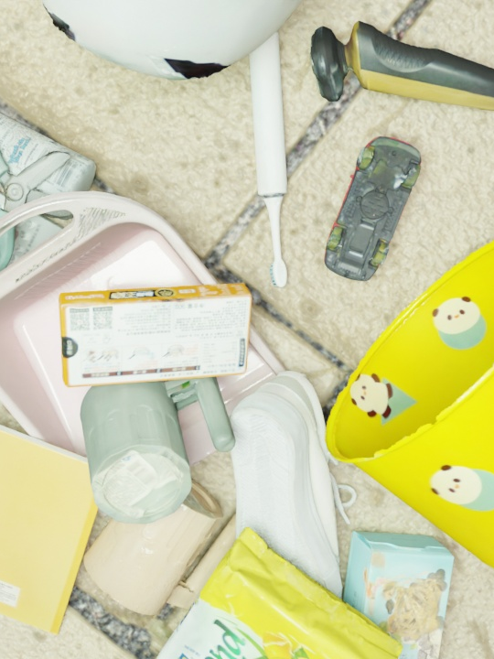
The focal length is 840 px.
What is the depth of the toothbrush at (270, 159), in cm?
72.2
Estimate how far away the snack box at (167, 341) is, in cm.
67.9
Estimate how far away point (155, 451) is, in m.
0.639
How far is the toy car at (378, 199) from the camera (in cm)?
70.7
